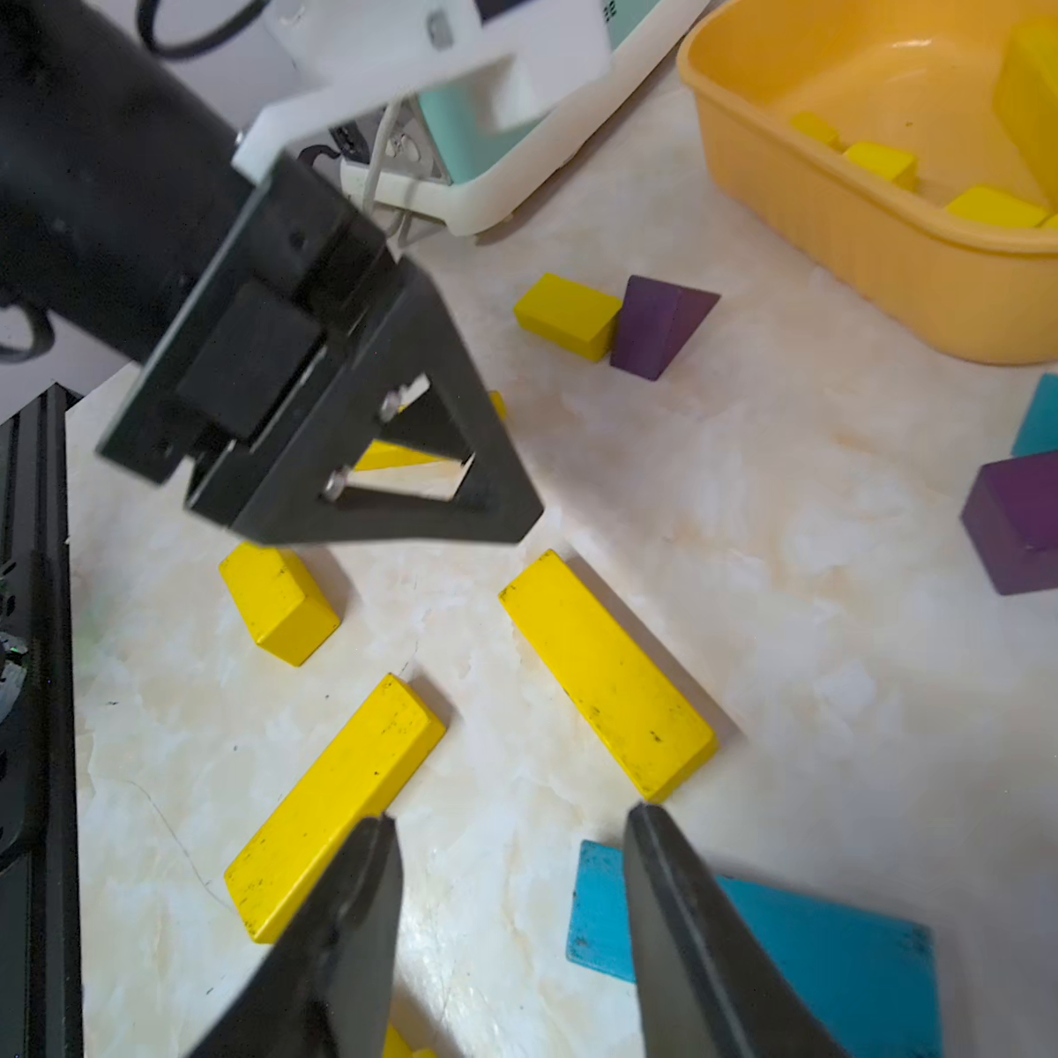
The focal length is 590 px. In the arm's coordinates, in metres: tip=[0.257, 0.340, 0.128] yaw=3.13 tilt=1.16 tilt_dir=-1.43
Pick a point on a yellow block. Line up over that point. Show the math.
Yellow block: pixel (658, 736)
Spot straight below the gripper: (640, 926)
Error right in the image ~ 0.014 m
Error up in the image ~ 0.045 m
Image right, in the arm's axes = (cos(yaw), sin(yaw)) = (cos(3.13), sin(3.13)) = (-1.000, 0.012)
Image up, in the arm's axes = (-sin(yaw), cos(yaw)) = (-0.012, -1.000)
Move = error right * image right + error up * image up = 0.014 * (-1.000, 0.012) + 0.045 * (-0.012, -1.000) = (-0.015, -0.045) m
New position = tip + move = (0.257, 0.340) + (-0.015, -0.045) = (0.242, 0.295) m
Distance to move = sqrt((-0.015)**2 + (-0.045)**2) = 0.047 m
Already lined up (within 0.02 m)? 0.047 >= 0.02, so no
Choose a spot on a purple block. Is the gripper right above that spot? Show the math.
Purple block: pixel (1052, 516)
Spot straight below the gripper: (640, 926)
Error right in the image ~ 0.136 m
Error up in the image ~ 0.085 m
Image right, in the arm's axes = (cos(yaw), sin(yaw)) = (cos(3.13), sin(3.13)) = (-1.000, 0.012)
Image up, in the arm's axes = (-sin(yaw), cos(yaw)) = (-0.012, -1.000)
Move = error right * image right + error up * image up = 0.136 * (-1.000, 0.012) + 0.085 * (-0.012, -1.000) = (-0.137, -0.083) m
New position = tip + move = (0.257, 0.340) + (-0.137, -0.083) = (0.120, 0.257) m
Distance to move = sqrt((-0.137)**2 + (-0.083)**2) = 0.160 m
Lined up (within 0.02 m)? 0.160 >= 0.02, so no
